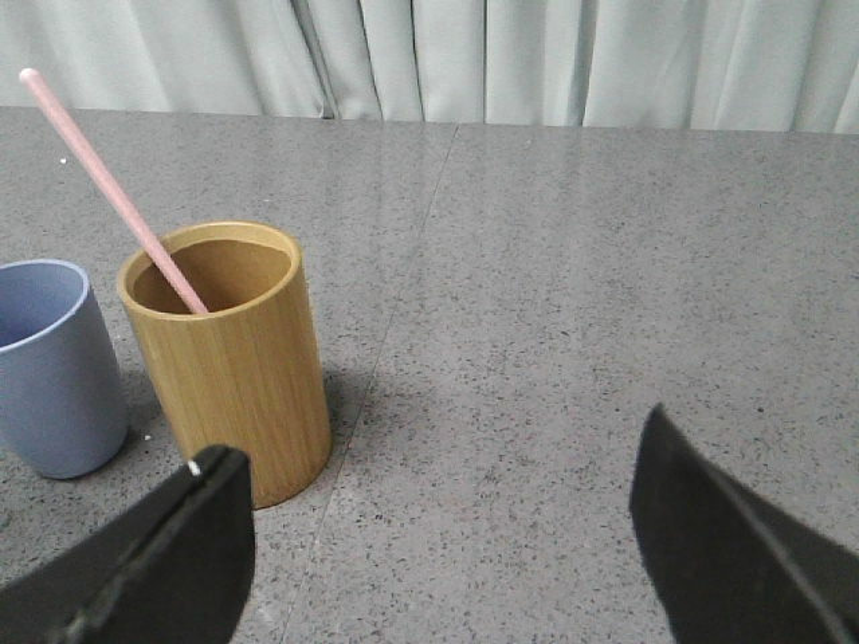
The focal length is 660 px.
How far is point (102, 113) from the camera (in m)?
0.82
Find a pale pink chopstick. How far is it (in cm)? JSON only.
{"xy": [51, 108], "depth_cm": 28.1}
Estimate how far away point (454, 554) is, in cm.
32.8
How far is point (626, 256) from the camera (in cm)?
53.1
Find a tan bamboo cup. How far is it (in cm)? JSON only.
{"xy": [234, 369], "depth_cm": 29.9}
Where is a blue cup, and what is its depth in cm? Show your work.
Pixel: (63, 416)
Endpoints: (63, 262), (63, 478)
Apparent span = 478 - 262 = 216 px
True span: about 11.9 cm
Depth = focal length * true span / apparent span = 660 * 11.9 / 216 = 36.4 cm
